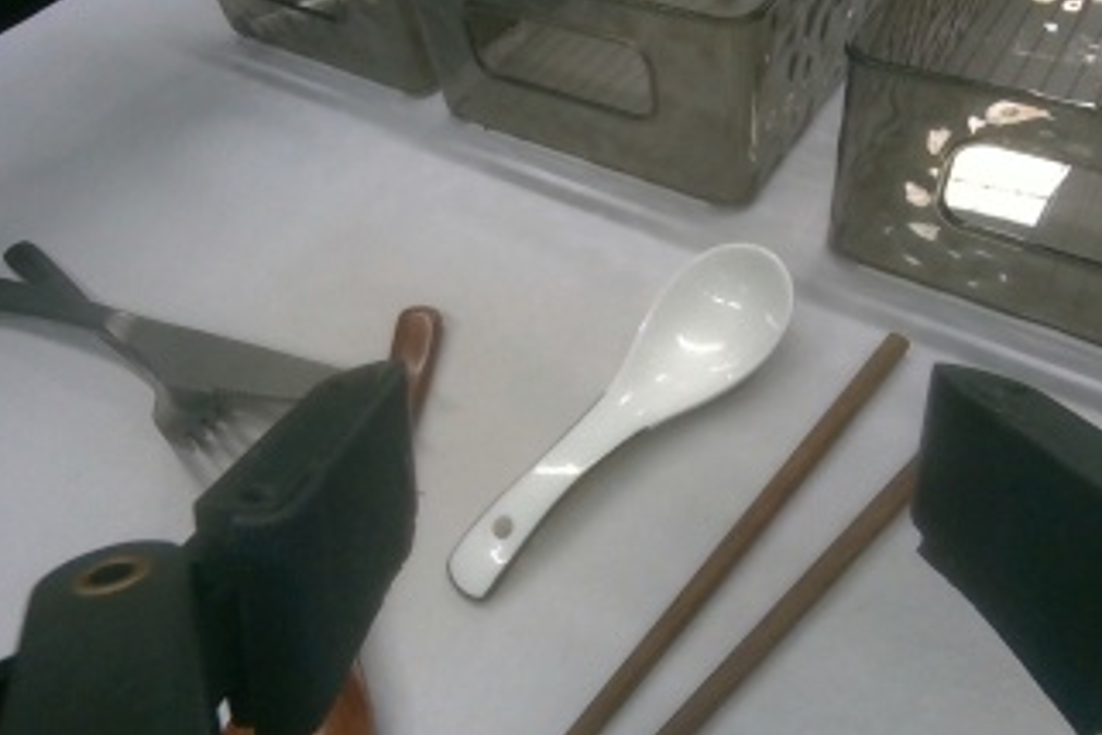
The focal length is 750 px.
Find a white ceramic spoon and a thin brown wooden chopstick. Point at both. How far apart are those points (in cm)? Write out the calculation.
White ceramic spoon: at (715, 321), depth ≈ 25.0 cm
Thin brown wooden chopstick: at (739, 537), depth ≈ 20.4 cm
Offset in the image plane ≈ 6.1 cm
Depth offset = 25.0 - 20.4 = 4.6 cm
Total distance = sqrt(offset in the image plane^2 + depth offset^2) = sqrt(6.1^2 + 4.6^2) = 7.6 cm
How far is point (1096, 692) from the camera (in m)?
0.071
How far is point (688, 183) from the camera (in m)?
0.279
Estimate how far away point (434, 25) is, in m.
0.297
